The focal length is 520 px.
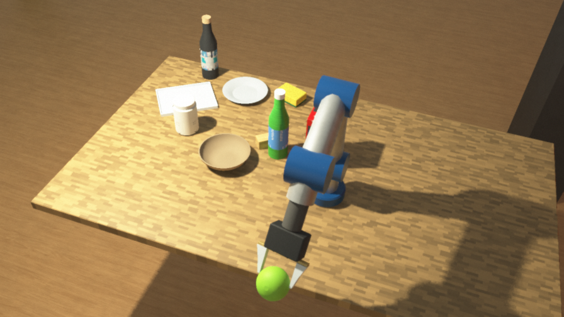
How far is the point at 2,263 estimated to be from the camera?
2396 mm

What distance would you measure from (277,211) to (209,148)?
1.029ft

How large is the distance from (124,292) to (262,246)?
4.491ft

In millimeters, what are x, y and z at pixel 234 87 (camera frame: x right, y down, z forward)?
(-167, -249, 1842)

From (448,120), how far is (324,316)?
3.342 ft

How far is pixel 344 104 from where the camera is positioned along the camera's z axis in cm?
120.1

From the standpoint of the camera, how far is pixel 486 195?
1.508 meters

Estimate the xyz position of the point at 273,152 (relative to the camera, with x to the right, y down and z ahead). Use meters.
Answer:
(-0.025, -0.018, 1.575)

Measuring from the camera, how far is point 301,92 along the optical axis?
1.787 m

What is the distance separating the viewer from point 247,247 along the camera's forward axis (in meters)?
1.349

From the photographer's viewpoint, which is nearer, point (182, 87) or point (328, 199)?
point (328, 199)

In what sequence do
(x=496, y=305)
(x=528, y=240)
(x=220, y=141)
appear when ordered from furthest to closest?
(x=220, y=141)
(x=528, y=240)
(x=496, y=305)

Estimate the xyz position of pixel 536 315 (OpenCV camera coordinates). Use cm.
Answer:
(59.8, 36.9, 123.2)

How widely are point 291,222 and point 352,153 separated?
1.851ft

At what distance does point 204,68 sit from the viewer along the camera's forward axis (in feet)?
6.078

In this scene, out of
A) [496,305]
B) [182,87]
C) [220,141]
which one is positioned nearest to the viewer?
[496,305]

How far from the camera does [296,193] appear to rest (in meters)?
1.096

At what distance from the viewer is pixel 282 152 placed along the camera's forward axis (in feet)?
5.167

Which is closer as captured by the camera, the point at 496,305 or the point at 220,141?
the point at 496,305

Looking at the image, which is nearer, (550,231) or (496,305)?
(496,305)

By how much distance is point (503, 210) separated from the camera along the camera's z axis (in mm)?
1470

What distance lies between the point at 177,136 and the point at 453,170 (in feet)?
2.802

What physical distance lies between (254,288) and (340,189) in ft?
3.450
